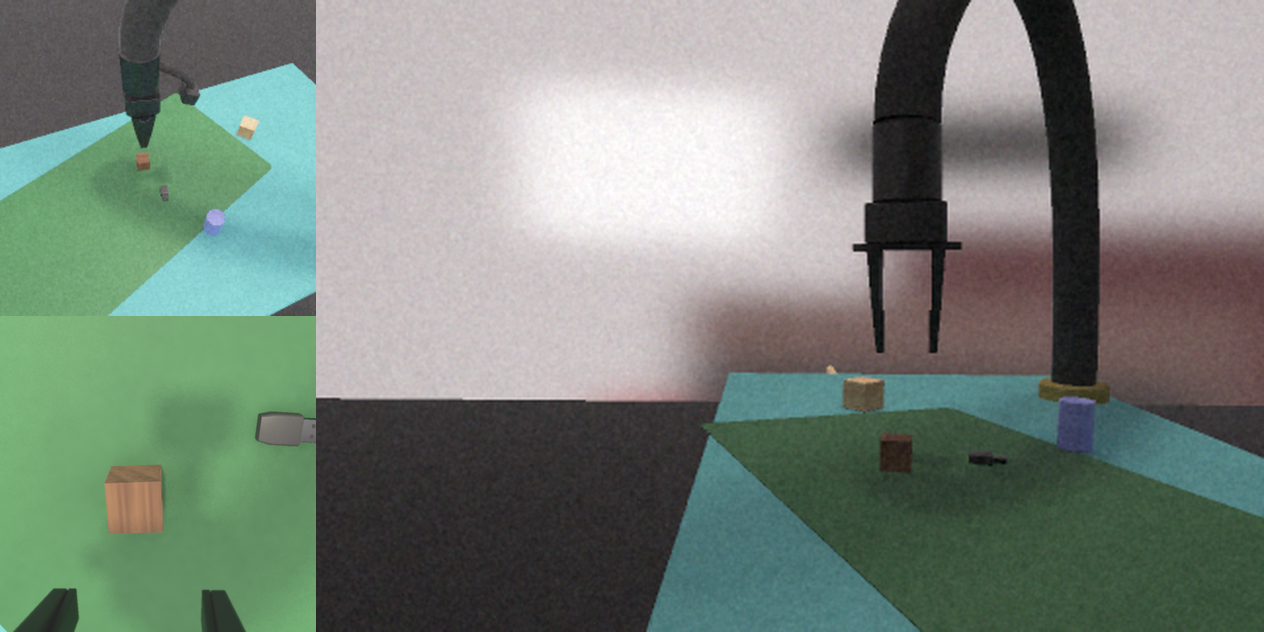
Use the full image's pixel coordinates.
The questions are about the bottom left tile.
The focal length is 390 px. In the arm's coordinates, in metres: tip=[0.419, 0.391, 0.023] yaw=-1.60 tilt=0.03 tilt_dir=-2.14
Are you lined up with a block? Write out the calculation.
Block: pixel (134, 499)
Going straight down, the gripper lands at: (147, 506)
Gap right in the picture ≈ -0.006 m
Gap up in the picture ≈ 0.004 m
Picture right, in the arm's axes = (cos(yaw), sin(yaw)) = (cos(-1.60), sin(-1.60)) = (-0.029, -1.000)
Picture up, in the arm's axes = (-sin(yaw), cos(yaw)) = (1.000, -0.029)
Move = gap right * picture right + gap up * picture up = -0.006 * (-0.029, -1.000) + 0.004 * (1.000, -0.029) = (0.004, 0.006) m
New position = tip + move = (0.419, 0.391) + (0.004, 0.006) = (0.423, 0.397) m
Length of the move = sqrt(0.004^2 + 0.006^2) = 0.007 m
Lined up (within 0.02 m)? 0.007 < 0.02, so yes
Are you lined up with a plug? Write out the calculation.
Plug: pixel (288, 429)
Going straight down, the gripper lands at: (147, 506)
Gap right in the picture ≈ 0.070 m
Gap up in the picture ≈ 0.034 m
Picture right, in the arm's axes = (cos(yaw), sin(yaw)) = (cos(-1.60), sin(-1.60)) = (-0.029, -1.000)
Picture up, in the arm's axes = (-sin(yaw), cos(yaw)) = (1.000, -0.029)
Move = gap right * picture right + gap up * picture up = 0.070 * (-0.029, -1.000) + 0.034 * (1.000, -0.029) = (0.032, -0.071) m
New position = tip + move = (0.419, 0.391) + (0.032, -0.071) = (0.451, 0.320) m
Length of the move = sqrt(0.032^2 + (-0.071)^2) = 0.078 m
Lined up (within 0.02 m)? 0.078 >= 0.02, so no
